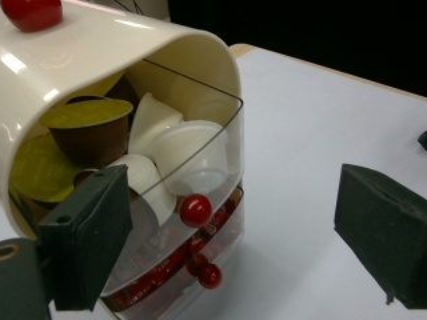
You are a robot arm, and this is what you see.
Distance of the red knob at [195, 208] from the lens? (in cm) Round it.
Its depth is about 14 centimeters.
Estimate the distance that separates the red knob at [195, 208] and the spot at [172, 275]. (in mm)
About 71 millimeters apart.
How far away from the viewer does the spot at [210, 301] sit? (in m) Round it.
Roughly 0.25 meters from the viewpoint.
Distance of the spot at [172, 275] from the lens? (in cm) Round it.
Somewhere near 19 centimeters.
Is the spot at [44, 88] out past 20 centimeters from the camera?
Nope.
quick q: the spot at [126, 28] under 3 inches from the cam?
Nope.
